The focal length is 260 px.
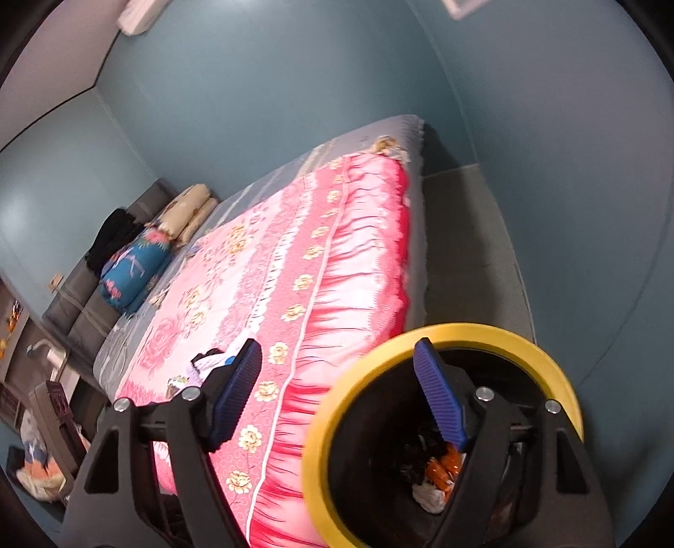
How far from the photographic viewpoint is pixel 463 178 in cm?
136.6

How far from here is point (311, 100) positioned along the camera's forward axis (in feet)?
4.471

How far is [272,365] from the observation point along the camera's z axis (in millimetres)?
446

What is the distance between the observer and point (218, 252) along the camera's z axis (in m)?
1.065

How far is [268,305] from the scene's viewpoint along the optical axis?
582mm

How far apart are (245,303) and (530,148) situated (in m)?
0.771

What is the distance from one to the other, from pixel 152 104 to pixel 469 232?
2.632 m

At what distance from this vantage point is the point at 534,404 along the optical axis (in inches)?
7.07

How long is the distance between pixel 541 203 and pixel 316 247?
549mm

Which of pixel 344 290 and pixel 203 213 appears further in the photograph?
pixel 203 213

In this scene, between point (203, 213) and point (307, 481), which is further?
point (203, 213)

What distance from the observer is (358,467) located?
24.5 centimetres

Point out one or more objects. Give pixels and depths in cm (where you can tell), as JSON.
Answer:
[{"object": "yellow-rimmed black bin", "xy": [565, 380]}, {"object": "floor", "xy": [460, 246], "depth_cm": 104.0}]

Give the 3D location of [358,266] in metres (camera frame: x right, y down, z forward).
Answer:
(0.038, -0.014, 0.507)

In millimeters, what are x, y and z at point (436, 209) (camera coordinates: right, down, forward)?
(525, -347, 1293)

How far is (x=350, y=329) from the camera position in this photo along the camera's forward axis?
41.4 cm

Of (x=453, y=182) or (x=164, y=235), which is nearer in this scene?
(x=453, y=182)

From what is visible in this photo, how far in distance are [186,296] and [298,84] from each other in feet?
4.514
